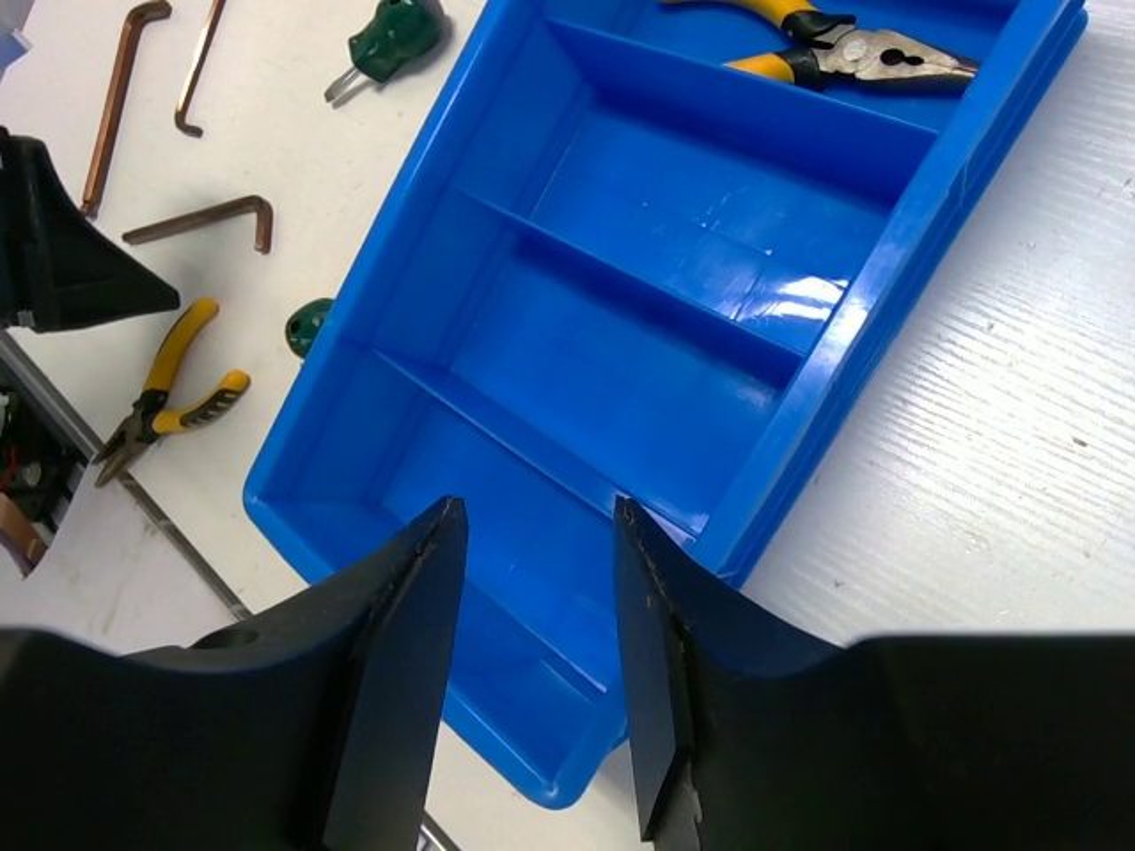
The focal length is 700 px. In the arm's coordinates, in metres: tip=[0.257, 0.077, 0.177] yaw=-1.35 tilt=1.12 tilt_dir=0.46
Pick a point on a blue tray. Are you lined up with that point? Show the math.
Blue tray: pixel (660, 213)
Spot straight below the gripper: (724, 535)
Offset right in the picture: about -0.023 m
Offset up in the picture: about 0.149 m
Picture right, in the arm's axes = (cos(yaw), sin(yaw)) = (cos(-1.35), sin(-1.35)) = (0.219, -0.976)
Picture up, in the arm's axes = (-sin(yaw), cos(yaw)) = (0.976, 0.219)
Move = offset right * picture right + offset up * picture up = -0.023 * (0.219, -0.976) + 0.149 * (0.976, 0.219) = (0.140, 0.055) m
New position = tip + move = (0.257, 0.077) + (0.140, 0.055) = (0.397, 0.132) m
Length of the move = sqrt(0.140^2 + 0.055^2) = 0.150 m
Lined up (within 0.02 m)? 0.150 >= 0.02, so no
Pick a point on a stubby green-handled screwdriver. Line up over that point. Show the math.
Stubby green-handled screwdriver: pixel (403, 31)
Spot straight below the gripper: (724, 535)
Offset right in the picture: about -0.165 m
Offset up in the picture: about 0.283 m
Picture right, in the arm's axes = (cos(yaw), sin(yaw)) = (cos(-1.35), sin(-1.35)) = (0.219, -0.976)
Picture up, in the arm's axes = (-sin(yaw), cos(yaw)) = (0.976, 0.219)
Move = offset right * picture right + offset up * picture up = -0.165 * (0.219, -0.976) + 0.283 * (0.976, 0.219) = (0.240, 0.223) m
New position = tip + move = (0.257, 0.077) + (0.240, 0.223) = (0.497, 0.300) m
Length of the move = sqrt(0.240^2 + 0.223^2) = 0.328 m
Lined up already (within 0.02 m)? 0.328 >= 0.02, so no
